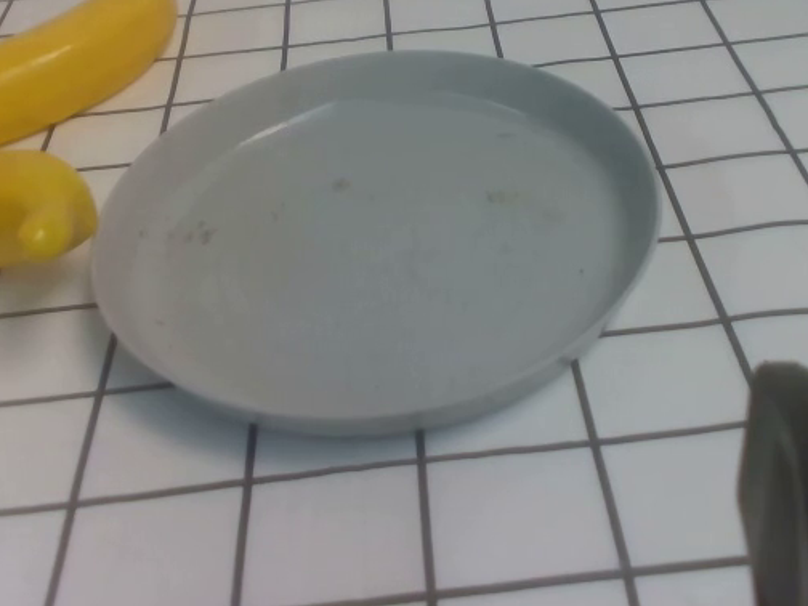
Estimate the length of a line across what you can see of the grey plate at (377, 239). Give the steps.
Actual span ≈ 18.2 cm
Edges: (93, 272), (659, 215)
Span in pixels = √((659 - 93)² + (272 - 215)²) = 569 px
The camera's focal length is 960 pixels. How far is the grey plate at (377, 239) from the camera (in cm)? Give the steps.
Distance = focal length × actual span / span in pixels = 960 × 18.2 / 569 = 30.7 cm
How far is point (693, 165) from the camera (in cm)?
35.3
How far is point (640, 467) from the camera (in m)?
0.259
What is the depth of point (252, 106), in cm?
37.7
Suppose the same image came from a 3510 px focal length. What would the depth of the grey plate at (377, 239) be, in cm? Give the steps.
Distance = focal length × actual span / span in pixels = 3510 × 18.2 / 569 = 112.3 cm
